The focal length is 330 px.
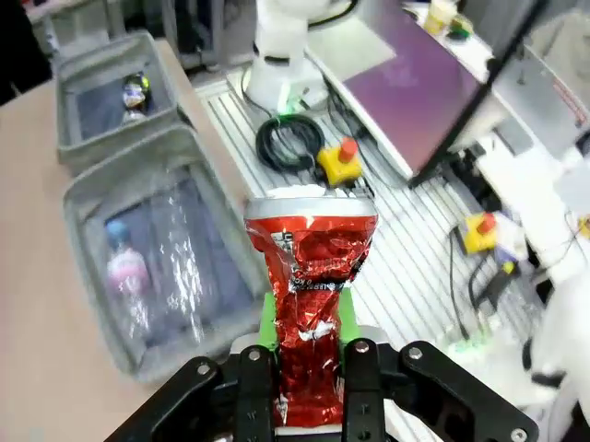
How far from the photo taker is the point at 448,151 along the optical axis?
0.539 meters

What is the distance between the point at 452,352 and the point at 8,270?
82.6 centimetres

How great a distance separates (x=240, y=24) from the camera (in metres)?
2.108

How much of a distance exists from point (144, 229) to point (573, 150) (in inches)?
49.98

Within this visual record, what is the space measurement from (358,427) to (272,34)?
71.8 cm

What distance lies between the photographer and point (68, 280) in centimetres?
42.3

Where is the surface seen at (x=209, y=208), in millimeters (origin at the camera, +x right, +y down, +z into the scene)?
(-131, -27, 502)

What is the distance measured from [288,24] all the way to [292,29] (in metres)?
0.014

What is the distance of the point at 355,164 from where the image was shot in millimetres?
710

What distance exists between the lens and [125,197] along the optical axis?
48.6 centimetres

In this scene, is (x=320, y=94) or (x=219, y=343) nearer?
(x=219, y=343)

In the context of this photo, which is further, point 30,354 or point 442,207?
point 442,207

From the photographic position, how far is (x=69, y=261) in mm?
436

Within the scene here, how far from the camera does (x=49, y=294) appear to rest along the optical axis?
40.7 cm

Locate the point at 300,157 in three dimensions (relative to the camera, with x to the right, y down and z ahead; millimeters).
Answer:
(14, -154, 747)

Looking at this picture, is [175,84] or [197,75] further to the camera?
[197,75]

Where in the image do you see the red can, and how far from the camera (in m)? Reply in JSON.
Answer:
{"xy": [310, 304], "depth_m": 0.110}

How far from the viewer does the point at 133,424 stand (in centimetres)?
7.4
